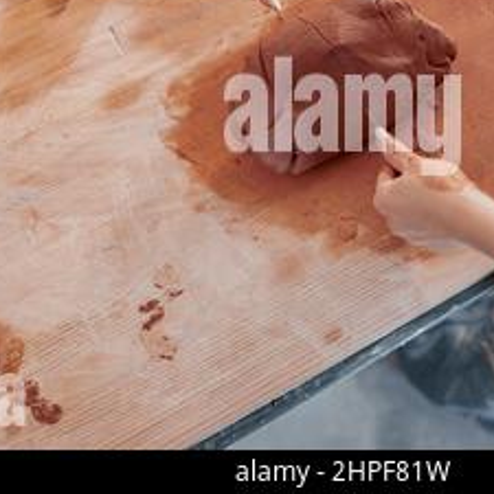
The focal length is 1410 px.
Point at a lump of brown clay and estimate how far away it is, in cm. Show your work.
Position in the image: (347, 53)
Edges: (271, 95), (424, 18)
Size in pixels = √((424 - 271)² + (95 - 18)²) = 171 px
Actual size ≈ 18.0 cm
Distance = focal length × actual size / size in pixels = 1410 × 18.0 / 171 = 148.4 cm
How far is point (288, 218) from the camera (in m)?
1.456
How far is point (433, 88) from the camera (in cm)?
150.0
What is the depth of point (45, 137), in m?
1.495
